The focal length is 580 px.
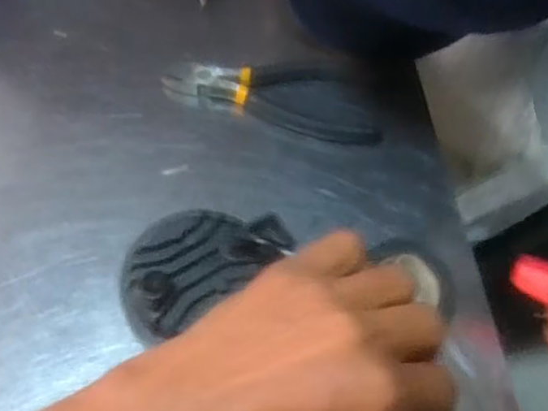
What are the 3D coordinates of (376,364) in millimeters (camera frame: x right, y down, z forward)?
(38, 59, 214)

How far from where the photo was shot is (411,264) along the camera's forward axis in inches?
12.88

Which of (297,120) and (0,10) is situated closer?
(297,120)

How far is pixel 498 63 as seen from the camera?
0.43m

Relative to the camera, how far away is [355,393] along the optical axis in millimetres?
210

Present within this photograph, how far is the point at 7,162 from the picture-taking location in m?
0.36

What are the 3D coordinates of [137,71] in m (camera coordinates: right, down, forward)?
(-0.097, -0.096, 0.413)

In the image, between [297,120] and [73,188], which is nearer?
[73,188]

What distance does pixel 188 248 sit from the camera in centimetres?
29.5

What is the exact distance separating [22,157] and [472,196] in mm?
354

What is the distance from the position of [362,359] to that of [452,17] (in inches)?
6.74

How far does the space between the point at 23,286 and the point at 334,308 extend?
0.603 ft

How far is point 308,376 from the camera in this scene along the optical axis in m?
0.21

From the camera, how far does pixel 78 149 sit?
0.36 meters

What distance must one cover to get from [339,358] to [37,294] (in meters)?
0.18

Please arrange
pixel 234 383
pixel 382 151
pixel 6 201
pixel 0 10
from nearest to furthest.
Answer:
1. pixel 234 383
2. pixel 6 201
3. pixel 382 151
4. pixel 0 10

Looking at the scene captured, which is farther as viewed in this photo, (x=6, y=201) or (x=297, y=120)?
(x=297, y=120)

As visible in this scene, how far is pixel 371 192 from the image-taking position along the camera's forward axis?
0.36 m

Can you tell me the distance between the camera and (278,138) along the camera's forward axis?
1.254ft

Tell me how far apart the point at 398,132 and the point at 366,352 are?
8.27 inches

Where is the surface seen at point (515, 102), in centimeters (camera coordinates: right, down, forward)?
(18.4, -7.8, 43.9)

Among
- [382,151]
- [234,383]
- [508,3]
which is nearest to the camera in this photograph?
[234,383]

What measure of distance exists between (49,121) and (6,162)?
3.8 centimetres
